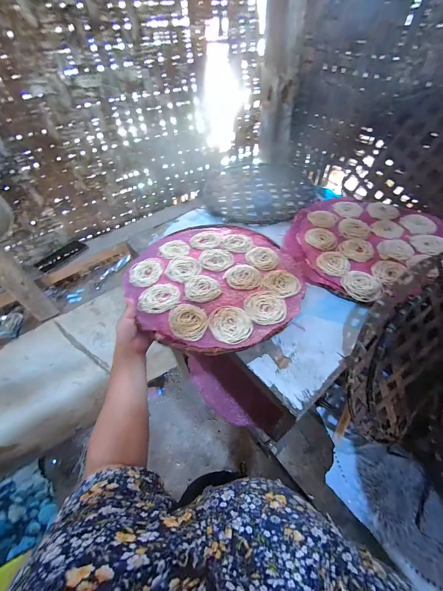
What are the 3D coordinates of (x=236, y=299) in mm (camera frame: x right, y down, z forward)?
(31, 8, 515)

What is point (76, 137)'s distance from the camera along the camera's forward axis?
68.6 centimetres

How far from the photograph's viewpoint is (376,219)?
66.8 cm

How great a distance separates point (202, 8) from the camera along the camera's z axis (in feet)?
2.237

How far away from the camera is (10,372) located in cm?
79.3

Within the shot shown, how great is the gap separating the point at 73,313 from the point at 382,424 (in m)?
0.884

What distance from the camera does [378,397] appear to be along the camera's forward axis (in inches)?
18.37

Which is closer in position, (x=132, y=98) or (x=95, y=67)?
(x=95, y=67)

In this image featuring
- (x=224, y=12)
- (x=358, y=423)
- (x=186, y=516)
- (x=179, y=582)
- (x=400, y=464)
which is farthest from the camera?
(x=224, y=12)

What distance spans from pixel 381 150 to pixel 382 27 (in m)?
0.275

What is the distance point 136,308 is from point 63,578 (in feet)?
1.242

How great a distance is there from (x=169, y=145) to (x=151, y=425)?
1.289 m

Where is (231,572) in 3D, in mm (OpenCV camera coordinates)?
(8, 218, 196)

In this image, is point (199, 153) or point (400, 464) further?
point (199, 153)

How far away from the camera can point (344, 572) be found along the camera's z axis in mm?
233

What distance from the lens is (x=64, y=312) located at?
79.5 cm

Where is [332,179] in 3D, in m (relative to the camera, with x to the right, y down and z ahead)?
(0.463, -0.482, 1.038)

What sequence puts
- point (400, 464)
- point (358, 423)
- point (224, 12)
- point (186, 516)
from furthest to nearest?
point (224, 12)
point (400, 464)
point (358, 423)
point (186, 516)

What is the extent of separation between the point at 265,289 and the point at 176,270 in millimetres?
203

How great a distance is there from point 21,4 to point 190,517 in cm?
93.1

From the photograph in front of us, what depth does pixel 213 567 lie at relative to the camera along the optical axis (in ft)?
0.615

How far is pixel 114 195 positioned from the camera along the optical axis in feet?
2.751

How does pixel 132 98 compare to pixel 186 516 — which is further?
pixel 132 98
